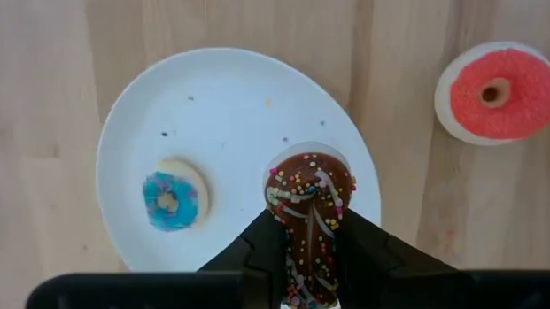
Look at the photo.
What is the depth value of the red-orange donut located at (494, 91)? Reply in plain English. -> Estimated at 136 mm.
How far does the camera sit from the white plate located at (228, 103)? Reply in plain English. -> Depth: 183 mm.
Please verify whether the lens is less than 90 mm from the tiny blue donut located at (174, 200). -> No
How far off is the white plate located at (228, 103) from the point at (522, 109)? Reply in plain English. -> They're about 152 mm apart.
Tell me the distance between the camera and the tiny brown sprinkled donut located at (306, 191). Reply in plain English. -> The tiny brown sprinkled donut located at (306, 191) sits about 83 mm away.
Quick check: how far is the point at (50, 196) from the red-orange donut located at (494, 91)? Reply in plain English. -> I get 337 mm.
